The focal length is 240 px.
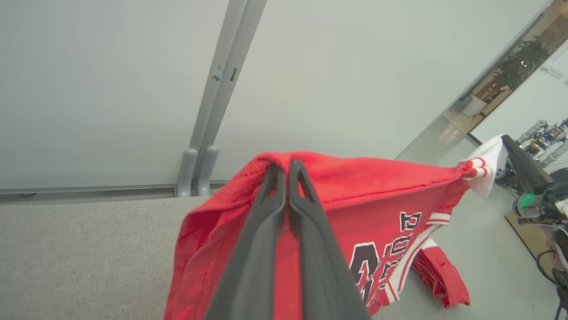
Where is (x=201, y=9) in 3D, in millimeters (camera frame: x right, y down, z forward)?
(-156, -285, 431)

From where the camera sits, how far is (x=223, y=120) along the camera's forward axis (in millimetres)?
668

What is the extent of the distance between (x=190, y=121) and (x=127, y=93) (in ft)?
0.514

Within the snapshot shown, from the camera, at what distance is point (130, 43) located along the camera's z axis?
42.8 centimetres

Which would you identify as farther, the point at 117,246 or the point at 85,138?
the point at 85,138

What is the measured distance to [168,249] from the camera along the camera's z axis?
348 millimetres

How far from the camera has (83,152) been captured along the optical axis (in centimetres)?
55.8

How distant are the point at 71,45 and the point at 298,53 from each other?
0.468 m

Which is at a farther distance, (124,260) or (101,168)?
(101,168)

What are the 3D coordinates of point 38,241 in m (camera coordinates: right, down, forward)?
(-0.312, 0.105, 0.282)

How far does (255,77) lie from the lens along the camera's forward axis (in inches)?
23.82

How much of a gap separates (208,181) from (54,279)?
19.27 inches

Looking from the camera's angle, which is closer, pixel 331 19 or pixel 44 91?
pixel 44 91

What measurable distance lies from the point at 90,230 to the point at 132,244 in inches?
2.42

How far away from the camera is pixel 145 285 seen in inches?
11.79

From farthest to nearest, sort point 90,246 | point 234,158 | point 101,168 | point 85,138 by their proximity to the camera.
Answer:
point 234,158 > point 101,168 > point 85,138 > point 90,246

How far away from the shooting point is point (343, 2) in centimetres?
53.6

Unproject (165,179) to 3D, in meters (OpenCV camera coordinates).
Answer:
(-0.366, 0.060, 0.724)

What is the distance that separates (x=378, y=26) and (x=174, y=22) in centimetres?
49.8

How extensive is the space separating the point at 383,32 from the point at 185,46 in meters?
0.500

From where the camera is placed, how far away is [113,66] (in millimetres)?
447

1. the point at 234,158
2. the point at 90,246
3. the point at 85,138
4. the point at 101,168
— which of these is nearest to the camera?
the point at 90,246

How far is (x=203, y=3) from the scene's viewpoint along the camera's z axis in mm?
426
